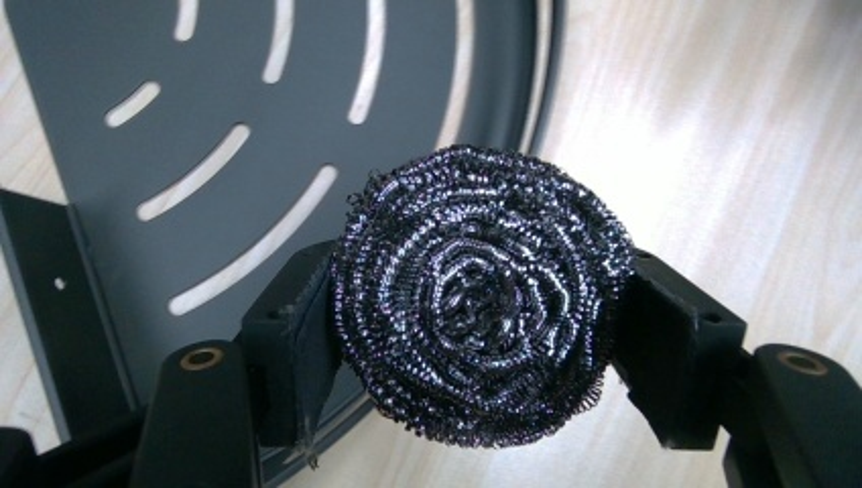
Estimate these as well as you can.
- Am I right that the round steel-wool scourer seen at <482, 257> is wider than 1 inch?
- Yes
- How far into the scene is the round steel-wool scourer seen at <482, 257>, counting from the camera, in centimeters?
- Close to 7.8 centimeters.
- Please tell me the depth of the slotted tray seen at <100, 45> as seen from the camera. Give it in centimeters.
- It's roughly 18.4 centimeters from the lens.
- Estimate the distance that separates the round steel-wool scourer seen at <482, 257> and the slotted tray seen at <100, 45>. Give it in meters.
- It comes to 0.201 meters.
